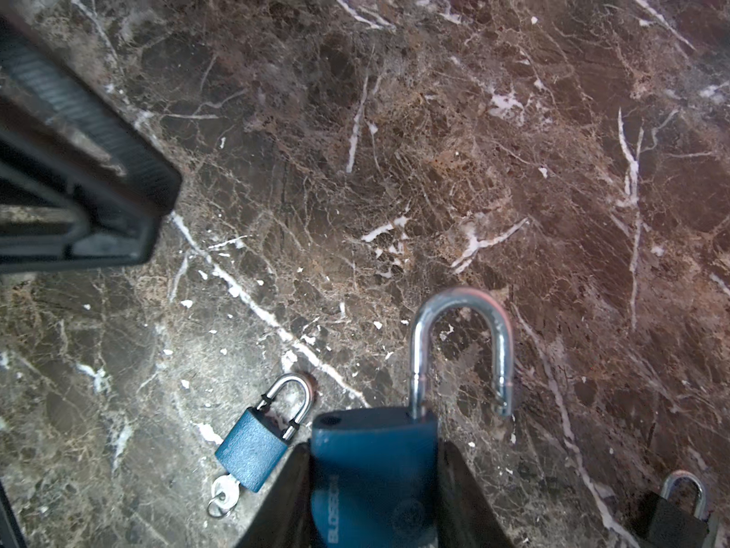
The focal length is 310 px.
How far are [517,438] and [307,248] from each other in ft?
0.65

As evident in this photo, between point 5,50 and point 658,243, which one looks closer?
point 5,50

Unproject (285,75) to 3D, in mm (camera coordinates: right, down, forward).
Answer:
(-69, -161, 272)

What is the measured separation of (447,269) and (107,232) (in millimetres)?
202

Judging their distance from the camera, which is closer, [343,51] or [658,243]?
[658,243]

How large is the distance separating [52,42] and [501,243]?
42.3cm

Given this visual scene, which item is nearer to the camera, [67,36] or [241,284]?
[241,284]

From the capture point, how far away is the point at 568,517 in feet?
0.65

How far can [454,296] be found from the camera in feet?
0.30

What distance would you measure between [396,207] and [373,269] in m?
0.05

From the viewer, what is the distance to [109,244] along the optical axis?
0.07 metres

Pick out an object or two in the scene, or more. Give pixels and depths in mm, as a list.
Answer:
- open padlock (375, 473): 81 mm

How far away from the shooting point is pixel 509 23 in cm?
27.6

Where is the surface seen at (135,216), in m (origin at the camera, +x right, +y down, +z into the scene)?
(-0.053, -0.012, 0.072)

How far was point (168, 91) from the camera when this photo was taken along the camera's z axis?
273mm

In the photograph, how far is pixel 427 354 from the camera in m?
0.09

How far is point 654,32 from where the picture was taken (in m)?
0.27

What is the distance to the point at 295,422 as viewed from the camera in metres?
0.21
